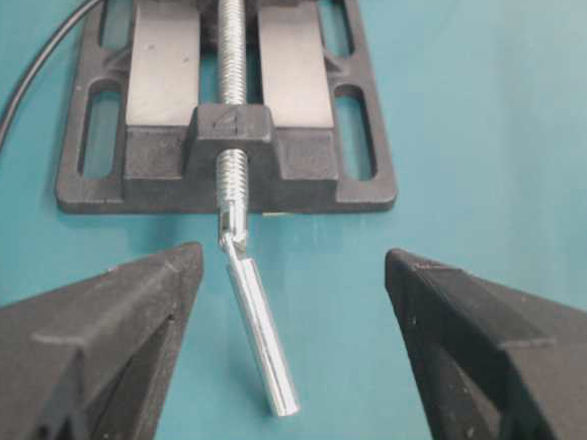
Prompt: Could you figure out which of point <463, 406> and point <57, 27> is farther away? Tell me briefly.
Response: Looks like point <57, 27>.

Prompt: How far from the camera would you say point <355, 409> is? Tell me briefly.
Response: About 26.7 centimeters from the camera.

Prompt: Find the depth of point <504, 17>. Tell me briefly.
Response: Looks like 43.4 centimeters.

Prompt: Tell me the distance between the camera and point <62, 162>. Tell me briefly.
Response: 31.3 centimeters from the camera.

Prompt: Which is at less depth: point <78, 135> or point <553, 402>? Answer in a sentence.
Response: That would be point <553, 402>.

